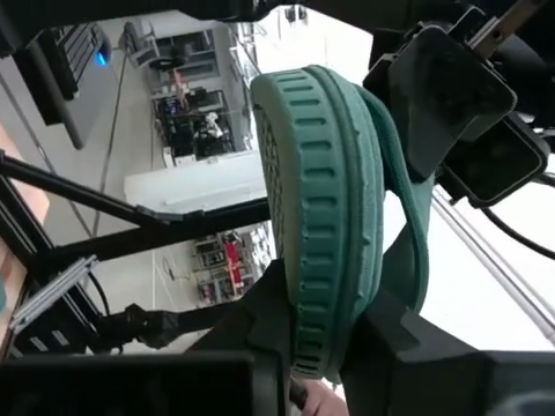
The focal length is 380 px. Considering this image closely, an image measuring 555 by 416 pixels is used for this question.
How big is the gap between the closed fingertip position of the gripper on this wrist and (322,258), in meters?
0.039

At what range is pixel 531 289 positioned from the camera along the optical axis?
2.287 meters

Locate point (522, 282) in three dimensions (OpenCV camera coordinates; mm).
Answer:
(1552, 474, 2361)

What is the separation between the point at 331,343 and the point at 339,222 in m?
0.028

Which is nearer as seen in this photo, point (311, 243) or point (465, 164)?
point (311, 243)

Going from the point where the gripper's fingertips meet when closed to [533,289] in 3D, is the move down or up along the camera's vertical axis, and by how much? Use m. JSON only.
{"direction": "down", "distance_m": 0.478}

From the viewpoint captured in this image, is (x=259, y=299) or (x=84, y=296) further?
(x=84, y=296)

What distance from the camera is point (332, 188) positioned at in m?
0.070

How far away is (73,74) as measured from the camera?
0.761m

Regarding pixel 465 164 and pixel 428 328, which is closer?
pixel 428 328

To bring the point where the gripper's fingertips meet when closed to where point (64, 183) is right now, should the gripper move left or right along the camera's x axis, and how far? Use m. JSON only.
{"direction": "left", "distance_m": 0.319}

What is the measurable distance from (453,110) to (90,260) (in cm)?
60.3

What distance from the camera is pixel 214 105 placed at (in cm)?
502.5

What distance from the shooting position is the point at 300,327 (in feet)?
0.255

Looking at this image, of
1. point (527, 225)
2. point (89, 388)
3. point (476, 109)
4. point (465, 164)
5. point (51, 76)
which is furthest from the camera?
point (527, 225)

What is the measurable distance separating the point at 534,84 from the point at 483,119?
0.104 meters

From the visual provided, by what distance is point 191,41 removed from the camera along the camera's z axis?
186.85 inches

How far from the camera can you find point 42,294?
0.563 m

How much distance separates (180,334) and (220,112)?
460.2 cm

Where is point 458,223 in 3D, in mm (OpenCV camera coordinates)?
(1395, 122, 2884)

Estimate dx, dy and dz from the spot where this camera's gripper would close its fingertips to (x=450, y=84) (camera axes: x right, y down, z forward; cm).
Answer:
(7.3, -7.9, 6.8)

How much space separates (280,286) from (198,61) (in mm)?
5228

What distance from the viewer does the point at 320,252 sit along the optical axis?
0.235 feet

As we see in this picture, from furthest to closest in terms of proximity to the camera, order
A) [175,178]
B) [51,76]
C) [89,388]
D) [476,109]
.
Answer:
[175,178]
[51,76]
[476,109]
[89,388]

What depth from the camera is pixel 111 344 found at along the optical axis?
2.532 feet

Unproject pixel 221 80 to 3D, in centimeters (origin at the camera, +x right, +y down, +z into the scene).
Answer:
(-73.7, -167.8, 493.1)

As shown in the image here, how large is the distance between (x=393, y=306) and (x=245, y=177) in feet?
14.004
